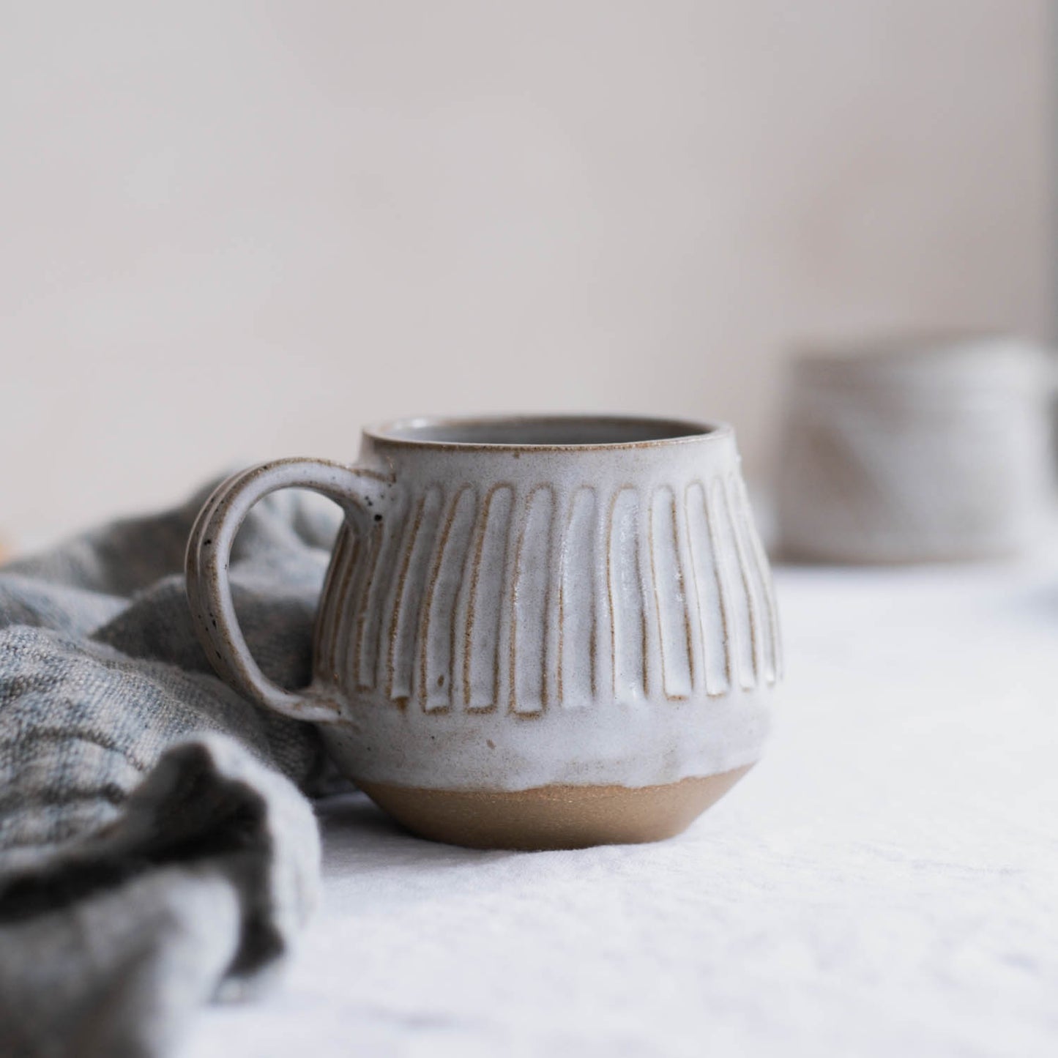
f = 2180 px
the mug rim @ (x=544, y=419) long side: 7.9 centimetres
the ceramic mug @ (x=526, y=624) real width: 11.8 centimetres
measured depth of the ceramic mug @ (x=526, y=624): 42.2 centimetres
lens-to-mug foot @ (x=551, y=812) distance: 43.4 centimetres
